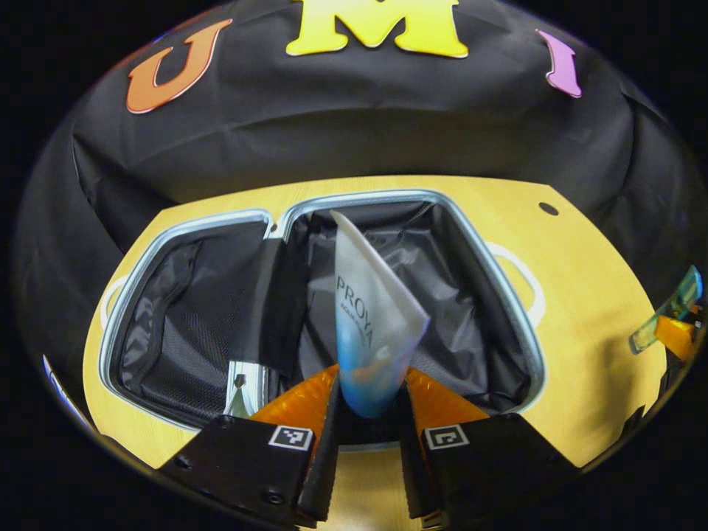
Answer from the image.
A string stretched from the surface at (x=307, y=158) to the surface at (x=429, y=125) would measure 26.7 cm.
The surface at (x=429, y=125) sits 38.6 cm from the camera.
The z-distance from the camera to the surface at (x=291, y=214) is 29.0 cm.
Between the surface at (x=408, y=273) and the surface at (x=307, y=158), the object deeper in the scene is the surface at (x=307, y=158).
The surface at (x=242, y=403) lies at roughly 12.4 cm from the camera.
A straight line from the surface at (x=363, y=399) to the surface at (x=371, y=402) would be 0.5 cm long.
